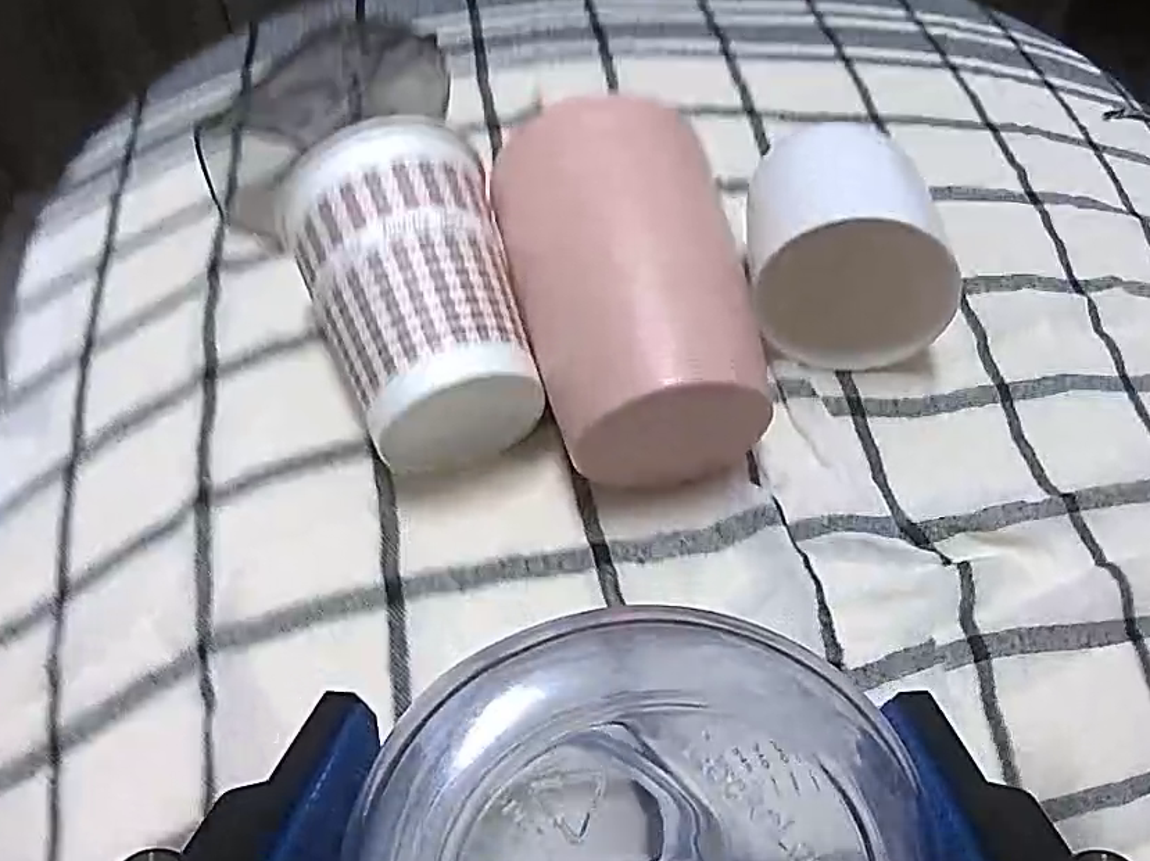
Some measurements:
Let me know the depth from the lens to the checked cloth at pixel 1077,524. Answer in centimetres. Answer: about 26 centimetres
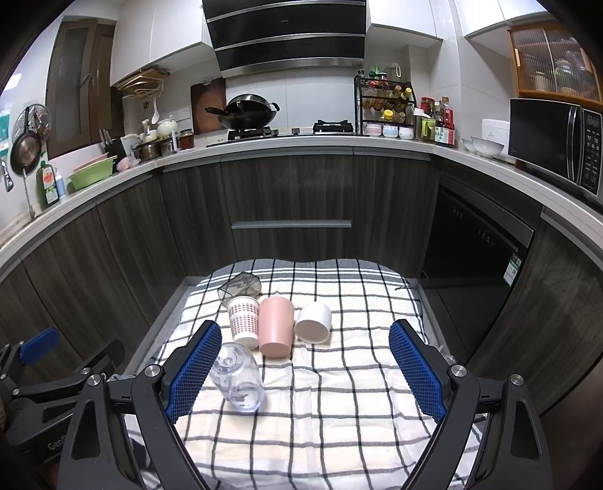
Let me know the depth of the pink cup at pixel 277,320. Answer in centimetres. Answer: about 42 centimetres
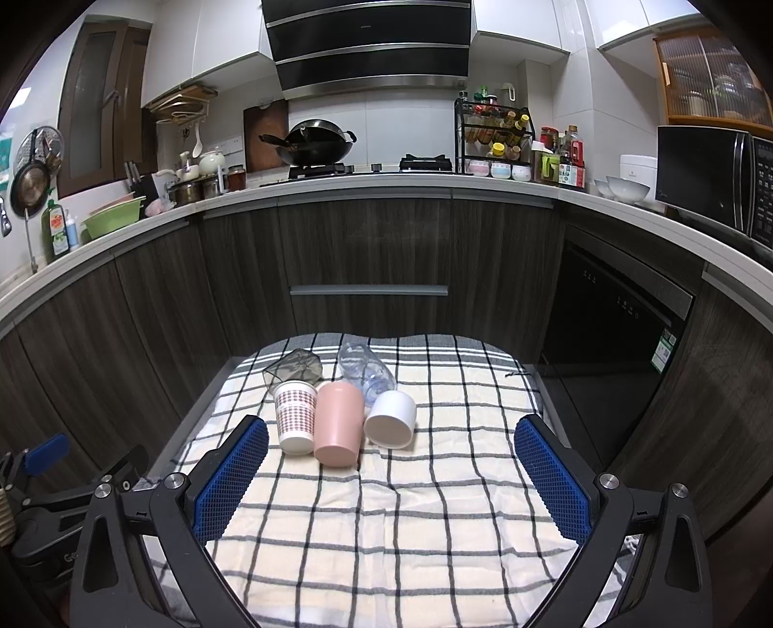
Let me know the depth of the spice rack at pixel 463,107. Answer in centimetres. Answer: about 102 centimetres
